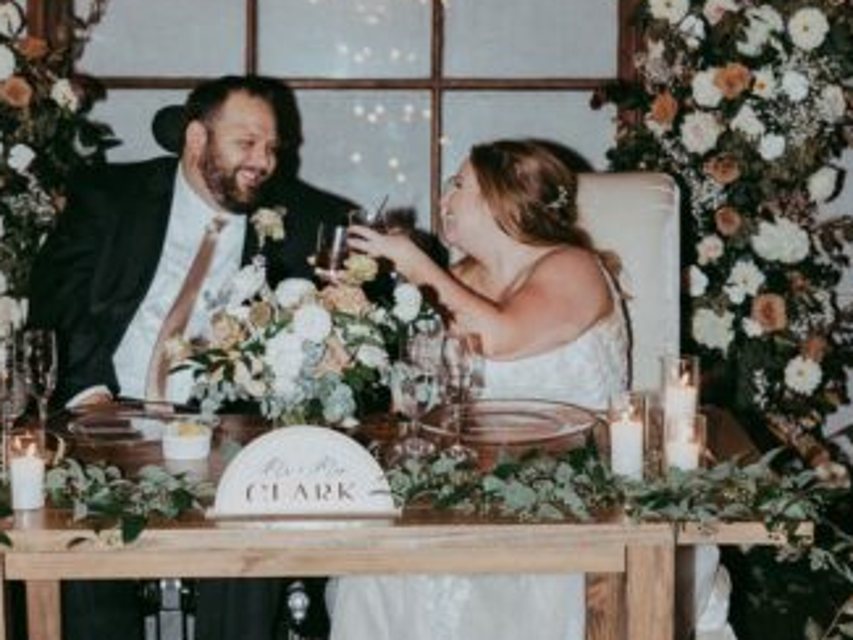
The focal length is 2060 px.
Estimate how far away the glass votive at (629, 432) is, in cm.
304.3
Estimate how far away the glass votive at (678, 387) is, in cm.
316.6
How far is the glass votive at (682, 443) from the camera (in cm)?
308.8
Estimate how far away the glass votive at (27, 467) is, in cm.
294.5
